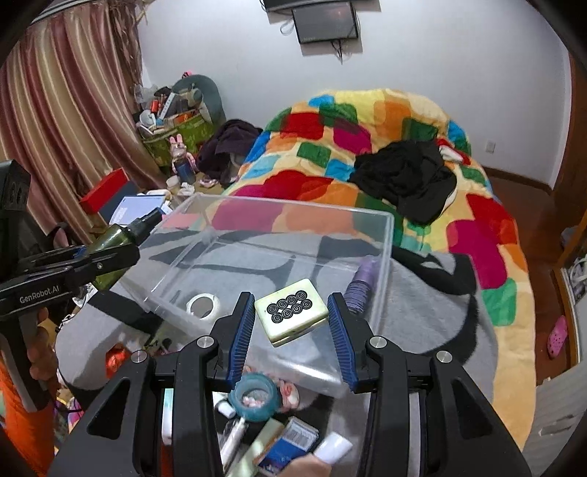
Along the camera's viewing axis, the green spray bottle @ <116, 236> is 6.0 inches out.
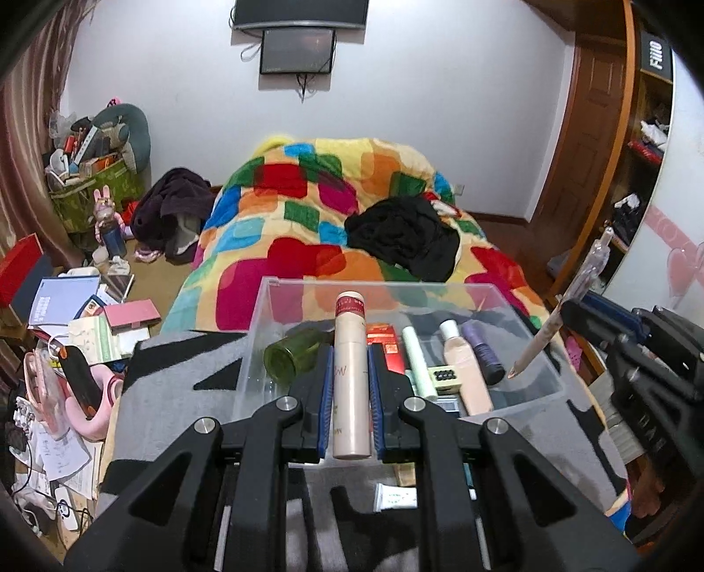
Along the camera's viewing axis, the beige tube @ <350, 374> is 4.1 inches out.
